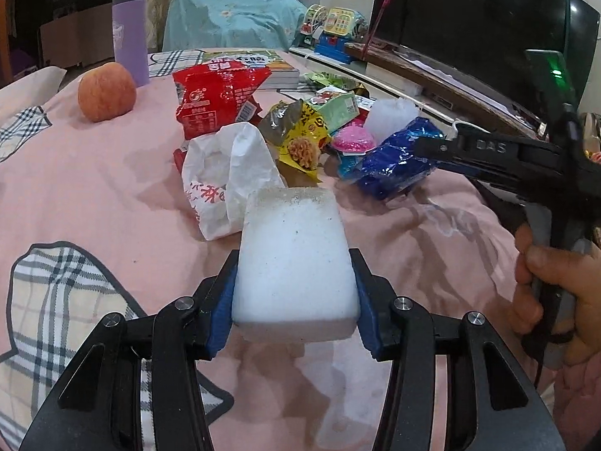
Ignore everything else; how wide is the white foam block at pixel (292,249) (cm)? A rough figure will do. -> 5 cm.
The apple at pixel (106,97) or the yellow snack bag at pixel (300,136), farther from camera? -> The apple.
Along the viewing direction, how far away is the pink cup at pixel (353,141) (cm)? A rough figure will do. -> 24 cm.
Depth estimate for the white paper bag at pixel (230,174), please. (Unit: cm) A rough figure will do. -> 15 cm.
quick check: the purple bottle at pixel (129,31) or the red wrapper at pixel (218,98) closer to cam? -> The red wrapper.
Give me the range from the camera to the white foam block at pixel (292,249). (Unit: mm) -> 109 mm.
